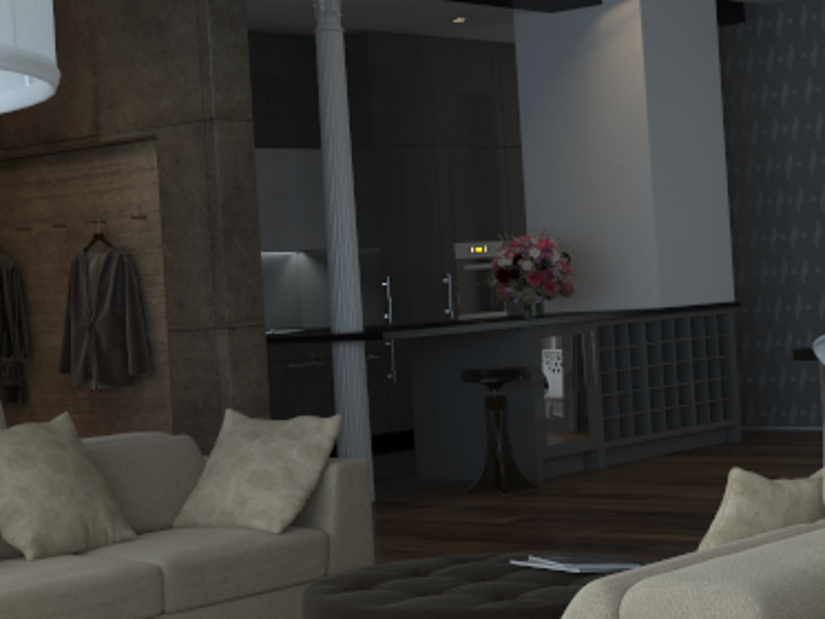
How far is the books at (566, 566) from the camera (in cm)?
546.1
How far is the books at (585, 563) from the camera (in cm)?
546.8
